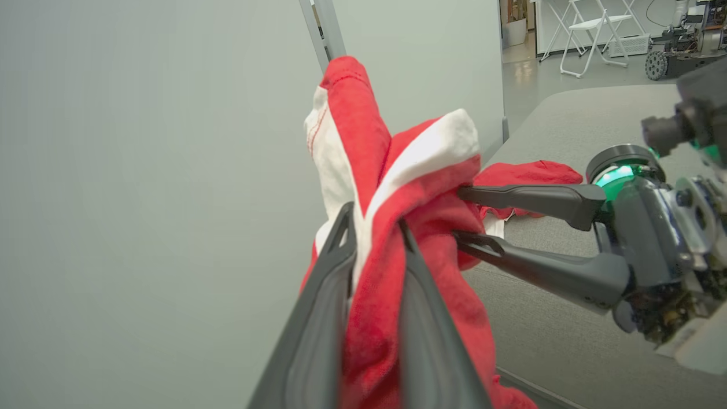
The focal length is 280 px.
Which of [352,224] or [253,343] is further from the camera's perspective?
[253,343]

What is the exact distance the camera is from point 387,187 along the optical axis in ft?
0.314

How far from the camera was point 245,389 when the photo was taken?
0.610 meters

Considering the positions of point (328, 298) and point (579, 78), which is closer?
point (328, 298)

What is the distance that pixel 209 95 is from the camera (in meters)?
0.463

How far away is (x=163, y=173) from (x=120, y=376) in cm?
34.1

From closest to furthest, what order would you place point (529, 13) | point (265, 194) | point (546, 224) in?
point (546, 224) < point (265, 194) < point (529, 13)

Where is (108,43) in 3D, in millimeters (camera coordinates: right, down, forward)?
(-347, -218, 354)

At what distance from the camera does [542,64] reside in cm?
330.3

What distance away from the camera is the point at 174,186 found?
45.2 cm

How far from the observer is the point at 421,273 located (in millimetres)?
79

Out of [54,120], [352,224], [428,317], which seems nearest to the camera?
[428,317]

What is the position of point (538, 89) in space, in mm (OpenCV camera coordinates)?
(1657, -1086, 2599)

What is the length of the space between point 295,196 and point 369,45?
0.432 meters

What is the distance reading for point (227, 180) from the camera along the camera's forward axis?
0.514 metres

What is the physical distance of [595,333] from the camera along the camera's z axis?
382 mm

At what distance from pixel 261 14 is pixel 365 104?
1.719 feet

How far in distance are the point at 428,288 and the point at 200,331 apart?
0.594 m

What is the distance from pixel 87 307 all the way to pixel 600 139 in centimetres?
108.0

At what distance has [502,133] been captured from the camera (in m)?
1.415

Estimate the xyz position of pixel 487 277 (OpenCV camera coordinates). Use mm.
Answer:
(212, 125, 485)

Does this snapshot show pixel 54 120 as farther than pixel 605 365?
No

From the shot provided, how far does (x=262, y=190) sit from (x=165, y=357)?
345 mm
